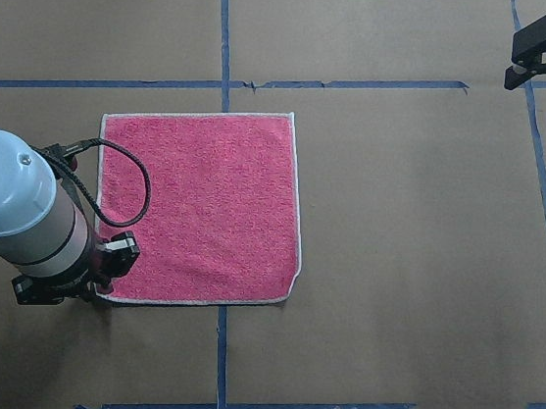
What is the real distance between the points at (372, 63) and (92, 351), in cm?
50.3
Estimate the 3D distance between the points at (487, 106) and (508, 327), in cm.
28.2
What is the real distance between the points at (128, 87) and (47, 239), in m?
0.388
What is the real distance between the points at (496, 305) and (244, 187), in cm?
32.5
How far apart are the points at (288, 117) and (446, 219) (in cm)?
23.2
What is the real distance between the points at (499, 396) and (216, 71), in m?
0.517
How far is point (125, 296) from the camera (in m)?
0.795
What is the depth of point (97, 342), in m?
0.783
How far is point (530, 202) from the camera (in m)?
0.843
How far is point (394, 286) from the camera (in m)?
0.807
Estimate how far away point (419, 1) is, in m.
0.943
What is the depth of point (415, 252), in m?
0.821
